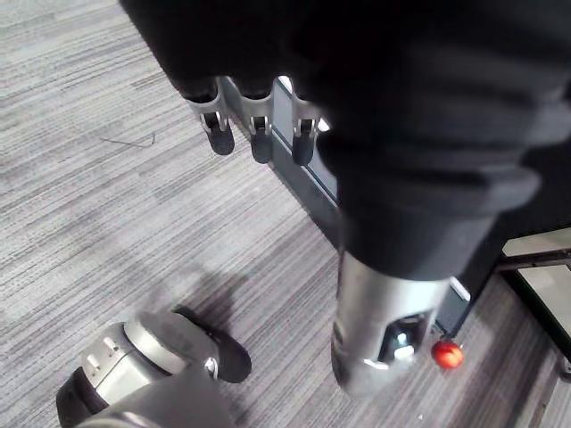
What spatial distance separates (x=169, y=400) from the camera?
0.589 feet

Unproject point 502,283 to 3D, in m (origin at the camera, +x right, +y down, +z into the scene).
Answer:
(0.595, 0.179, 0.781)

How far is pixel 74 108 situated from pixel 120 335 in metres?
0.568

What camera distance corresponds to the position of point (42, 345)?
460 mm

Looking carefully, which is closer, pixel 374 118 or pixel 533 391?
pixel 374 118

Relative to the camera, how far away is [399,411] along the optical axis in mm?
597

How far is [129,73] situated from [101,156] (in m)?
0.215

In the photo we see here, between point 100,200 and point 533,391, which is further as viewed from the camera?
point 533,391

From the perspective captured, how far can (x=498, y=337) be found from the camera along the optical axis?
28.68 inches

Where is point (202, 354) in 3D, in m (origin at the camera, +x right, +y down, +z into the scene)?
(-0.101, 0.146, 0.298)

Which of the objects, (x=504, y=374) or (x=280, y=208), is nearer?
(x=280, y=208)

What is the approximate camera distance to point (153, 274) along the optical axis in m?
0.534

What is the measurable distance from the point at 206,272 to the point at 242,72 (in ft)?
1.735

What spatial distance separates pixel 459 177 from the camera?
63mm

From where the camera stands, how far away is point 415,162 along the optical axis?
0.062m

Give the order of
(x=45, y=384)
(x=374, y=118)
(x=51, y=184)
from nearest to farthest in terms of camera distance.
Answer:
(x=374, y=118)
(x=45, y=384)
(x=51, y=184)

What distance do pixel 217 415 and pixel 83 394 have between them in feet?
0.354

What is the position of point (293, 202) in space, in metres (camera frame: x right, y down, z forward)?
(-0.002, -0.045, 0.654)

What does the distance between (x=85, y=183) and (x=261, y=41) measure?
0.625m

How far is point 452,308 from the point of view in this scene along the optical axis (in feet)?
1.742

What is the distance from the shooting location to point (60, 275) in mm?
492

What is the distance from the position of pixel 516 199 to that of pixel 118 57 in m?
0.812

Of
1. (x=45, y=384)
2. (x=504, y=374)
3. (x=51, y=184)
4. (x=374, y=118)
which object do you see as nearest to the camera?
(x=374, y=118)
